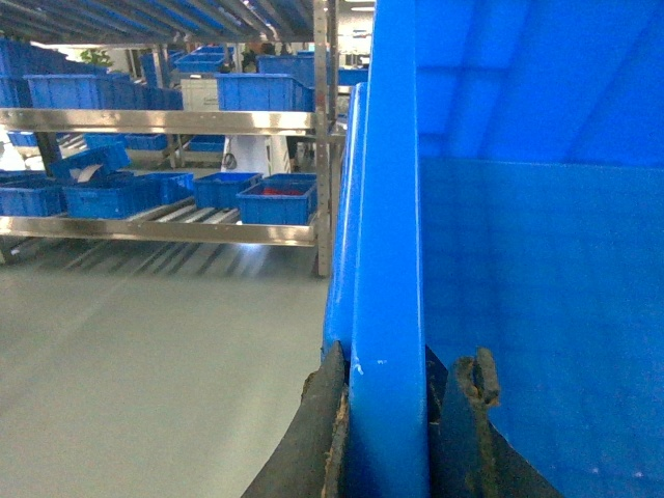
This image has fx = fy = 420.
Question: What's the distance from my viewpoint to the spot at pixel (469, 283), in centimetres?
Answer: 27.0 centimetres, roughly.

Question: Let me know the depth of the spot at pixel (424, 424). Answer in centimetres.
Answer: I'd estimate 7.6 centimetres.

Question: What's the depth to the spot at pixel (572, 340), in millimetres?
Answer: Estimated at 252 millimetres.

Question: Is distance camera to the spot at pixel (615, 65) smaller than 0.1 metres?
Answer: Nope.

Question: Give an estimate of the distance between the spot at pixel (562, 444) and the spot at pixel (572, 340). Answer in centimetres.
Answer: About 6.1 centimetres apart.

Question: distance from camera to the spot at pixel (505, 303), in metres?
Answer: 0.263 metres or so.

